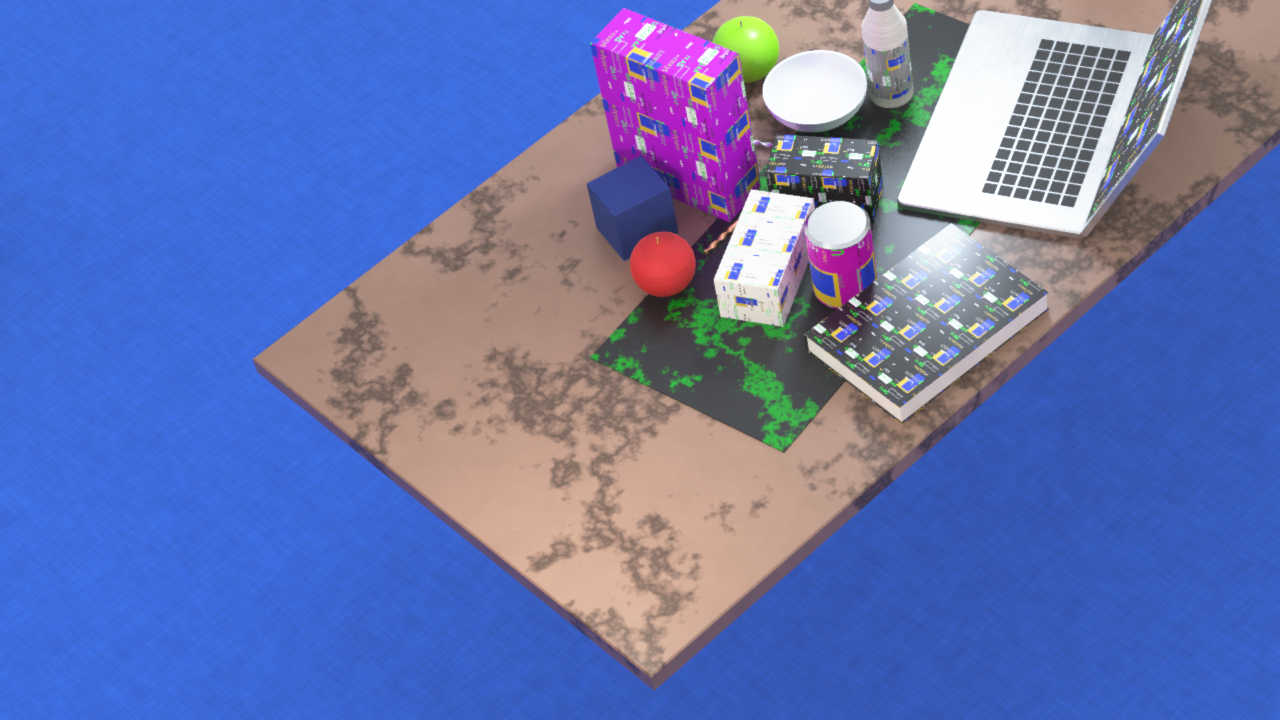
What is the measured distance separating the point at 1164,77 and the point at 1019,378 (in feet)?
3.558

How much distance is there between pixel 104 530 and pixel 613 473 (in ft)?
4.611

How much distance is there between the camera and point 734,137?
11.400ft

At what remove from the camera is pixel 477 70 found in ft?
16.495

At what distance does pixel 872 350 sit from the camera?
10.973ft

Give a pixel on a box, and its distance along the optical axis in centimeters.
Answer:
[827,170], 347.0 centimeters

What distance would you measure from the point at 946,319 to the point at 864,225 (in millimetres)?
140

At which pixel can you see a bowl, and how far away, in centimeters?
(815, 90), 366.1 centimeters

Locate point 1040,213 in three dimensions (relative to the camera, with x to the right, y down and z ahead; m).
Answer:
(0.464, -0.170, 3.465)

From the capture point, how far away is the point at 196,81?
5112mm

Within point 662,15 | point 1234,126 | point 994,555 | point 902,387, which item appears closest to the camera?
point 902,387

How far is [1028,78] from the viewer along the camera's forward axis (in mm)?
3609

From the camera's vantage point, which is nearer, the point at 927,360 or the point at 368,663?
the point at 927,360

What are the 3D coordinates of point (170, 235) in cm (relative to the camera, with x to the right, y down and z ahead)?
(-76.5, -20.3, 487.8)

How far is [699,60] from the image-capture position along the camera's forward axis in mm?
3410

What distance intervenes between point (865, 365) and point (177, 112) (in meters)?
2.065

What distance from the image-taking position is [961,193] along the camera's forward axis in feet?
11.495

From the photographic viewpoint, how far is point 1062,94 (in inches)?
141.08

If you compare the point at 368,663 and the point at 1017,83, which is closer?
the point at 1017,83
